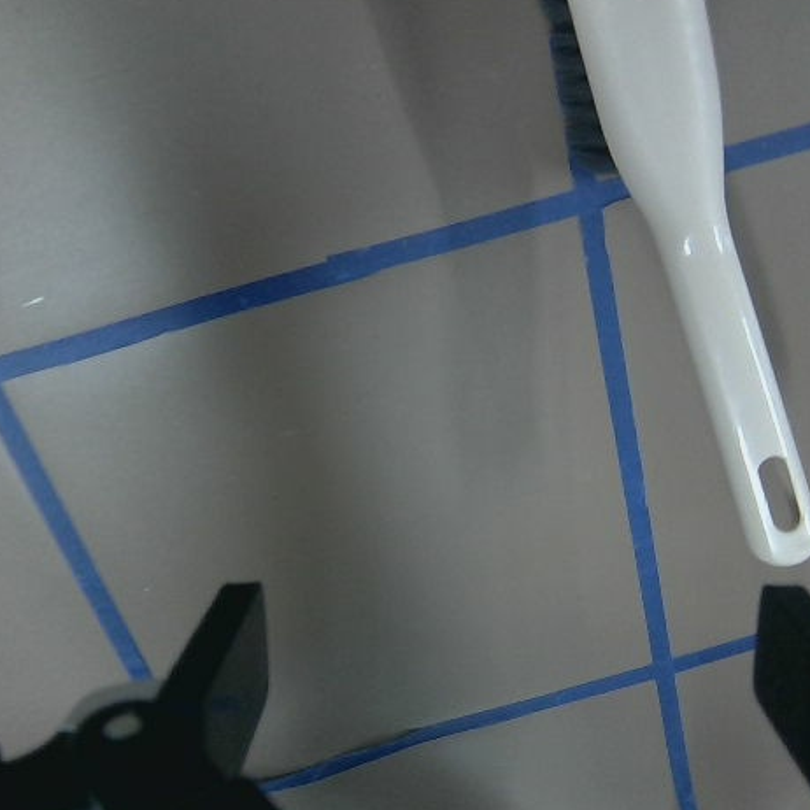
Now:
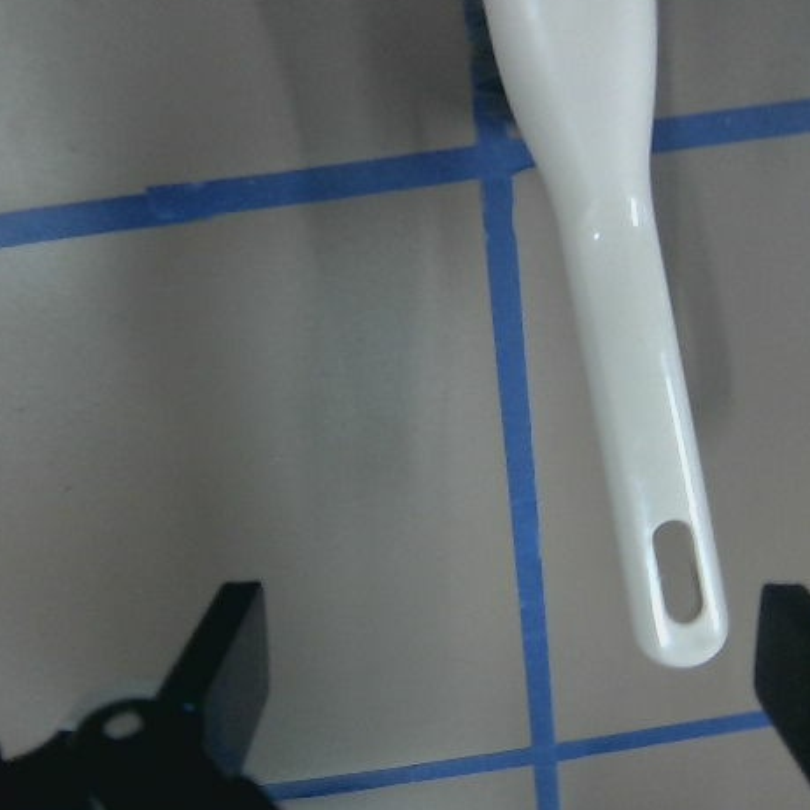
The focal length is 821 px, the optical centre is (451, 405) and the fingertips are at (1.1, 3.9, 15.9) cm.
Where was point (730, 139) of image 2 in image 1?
[767, 158]
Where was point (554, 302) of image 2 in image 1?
[642, 300]
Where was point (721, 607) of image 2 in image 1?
out of view
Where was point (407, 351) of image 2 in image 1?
[531, 354]
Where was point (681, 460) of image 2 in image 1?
[772, 414]
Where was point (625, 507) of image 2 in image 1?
[734, 450]
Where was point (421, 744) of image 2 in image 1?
[561, 673]
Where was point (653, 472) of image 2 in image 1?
[753, 423]
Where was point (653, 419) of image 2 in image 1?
[748, 383]
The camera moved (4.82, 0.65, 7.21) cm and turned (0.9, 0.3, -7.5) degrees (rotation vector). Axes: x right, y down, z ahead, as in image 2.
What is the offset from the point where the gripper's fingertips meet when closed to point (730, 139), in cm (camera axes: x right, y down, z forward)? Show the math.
In image 1: (767, 158)
Lens distortion: small
With the camera's turn undone = (767, 158) rotated by (-0.9, -0.3, 7.5) degrees = (789, 215)
Parallax in y = 215 − 139 = 76 px
Pixels from centre = 215 − 405 = -190 px
Depth = (focal length × move down − pixels from centre × move ahead) / parallax = (821 × 0.65 − (-190) × 7.21) / 76 = (533.65 − (-1369.9)) / 76 = 1903.55 / 76 = 25.0 cm
Right of the camera = (x − centre x) × depth / focal length = (730 − 451) × 25.0 / 821 = 8.5 cm
Down from the camera = (y − centre y) × depth / focal length = (139 − 405) × 25.0 / 821 = -8.1 cm
Offset = (right, down, depth) − fingertips = (8.5, -8.1, 25.0) − (1.1, 3.9, 15.9) = (7.4, -12.0, 9.1) cm
Between the fingers? no
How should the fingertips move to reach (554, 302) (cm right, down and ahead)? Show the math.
In image 1: (642, 300)
Lens distortion: small
With the camera's turn undone = (642, 300) rotated by (-0.9, -0.3, 7.5) degrees = (648, 339)
Parallax in x = 648 − 554 = 94 px
Pixels from centre = 648 − 451 = 197 px
Depth = (focal length × move right − pixels from centre × move ahead) / parallax = (821 × 4.82 − 197 × 7.21) / 94 = (3957.22 − 1420.37) / 94 = 2536.85 / 94 = 27.0 cm
Right of the camera = (x − centre x) × depth / focal length = (554 − 451) × 27.0 / 821 = 3.4 cm
Down from the camera = (y − centre y) × depth / focal length = (302 − 405) × 27.0 / 821 = -3.4 cm
Offset = (right, down, depth) − fingertips = (3.4, -3.4, 27.0) − (1.1, 3.9, 15.9) = (2.3, -7.3, 11.1) cm
Between the fingers? no
